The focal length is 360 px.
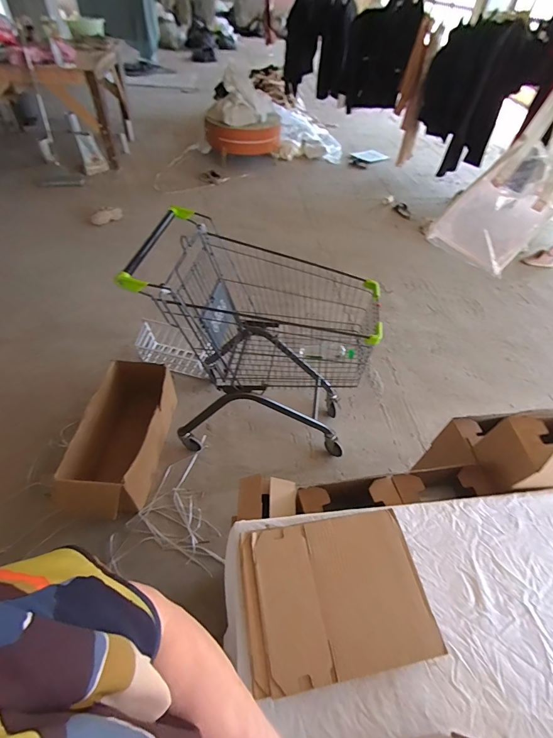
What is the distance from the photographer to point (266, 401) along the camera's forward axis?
4.785 ft

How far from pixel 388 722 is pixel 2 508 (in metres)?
1.642

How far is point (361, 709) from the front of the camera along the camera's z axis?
1.842 feet

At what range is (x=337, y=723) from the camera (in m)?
0.552

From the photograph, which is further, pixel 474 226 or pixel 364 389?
pixel 364 389

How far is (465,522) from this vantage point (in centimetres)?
75.0

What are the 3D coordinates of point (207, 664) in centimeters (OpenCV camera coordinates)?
(-6.7, 28.7, 34.9)

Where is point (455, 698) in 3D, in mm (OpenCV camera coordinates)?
(285, 524, 570)

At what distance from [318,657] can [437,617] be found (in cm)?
23.1

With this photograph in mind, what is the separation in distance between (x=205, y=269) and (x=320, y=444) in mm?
952

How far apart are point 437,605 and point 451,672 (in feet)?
0.305

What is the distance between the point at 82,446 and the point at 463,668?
157.1cm

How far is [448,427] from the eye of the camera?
40.30 inches

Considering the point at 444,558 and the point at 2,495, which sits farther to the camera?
the point at 2,495

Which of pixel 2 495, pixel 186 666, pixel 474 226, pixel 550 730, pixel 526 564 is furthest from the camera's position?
pixel 2 495

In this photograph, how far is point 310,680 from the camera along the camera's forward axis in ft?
1.828

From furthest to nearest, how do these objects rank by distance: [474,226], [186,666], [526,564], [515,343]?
[515,343], [474,226], [526,564], [186,666]

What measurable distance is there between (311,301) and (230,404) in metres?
0.670

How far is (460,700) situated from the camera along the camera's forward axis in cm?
56.9

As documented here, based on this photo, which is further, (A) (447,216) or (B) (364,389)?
(B) (364,389)

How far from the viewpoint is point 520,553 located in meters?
0.718

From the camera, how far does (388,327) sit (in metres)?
2.261

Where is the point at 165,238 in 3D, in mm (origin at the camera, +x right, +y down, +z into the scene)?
(-354, -417, 1147)
